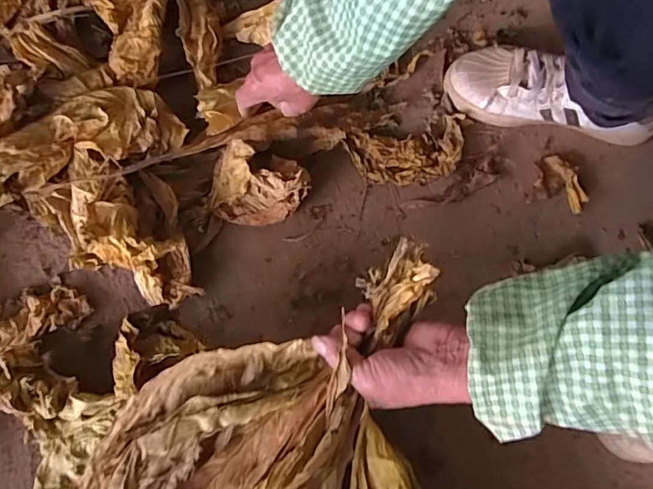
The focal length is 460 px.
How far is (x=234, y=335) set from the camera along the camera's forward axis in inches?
18.93

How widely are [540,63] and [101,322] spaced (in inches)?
21.55

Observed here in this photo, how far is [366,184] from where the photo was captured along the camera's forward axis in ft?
1.726

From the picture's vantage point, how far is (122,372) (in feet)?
1.279

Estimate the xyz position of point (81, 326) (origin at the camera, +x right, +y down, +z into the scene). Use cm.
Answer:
(-25.9, 8.7, 47.7)

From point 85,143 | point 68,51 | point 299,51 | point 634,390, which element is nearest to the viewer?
point 634,390

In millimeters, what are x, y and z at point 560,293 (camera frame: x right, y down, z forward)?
(150, 32, 299)

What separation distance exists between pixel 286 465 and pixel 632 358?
0.753ft

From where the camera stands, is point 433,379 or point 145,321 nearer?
point 433,379

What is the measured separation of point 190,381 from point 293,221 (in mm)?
217

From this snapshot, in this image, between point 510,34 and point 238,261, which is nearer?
point 238,261

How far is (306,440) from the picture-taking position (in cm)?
33.2

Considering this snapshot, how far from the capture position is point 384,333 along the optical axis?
35.3cm

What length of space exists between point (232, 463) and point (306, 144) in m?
0.341

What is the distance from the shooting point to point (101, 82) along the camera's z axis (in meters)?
0.501

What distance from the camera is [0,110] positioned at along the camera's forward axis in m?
0.454

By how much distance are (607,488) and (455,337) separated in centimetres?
27.7

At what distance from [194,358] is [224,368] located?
2.6 cm

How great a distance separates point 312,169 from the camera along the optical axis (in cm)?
52.3

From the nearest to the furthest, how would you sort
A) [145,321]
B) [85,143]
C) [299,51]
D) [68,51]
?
1. [299,51]
2. [145,321]
3. [85,143]
4. [68,51]

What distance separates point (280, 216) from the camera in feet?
1.602

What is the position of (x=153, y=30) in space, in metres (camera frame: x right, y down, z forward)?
(-0.193, -0.238, 0.504)
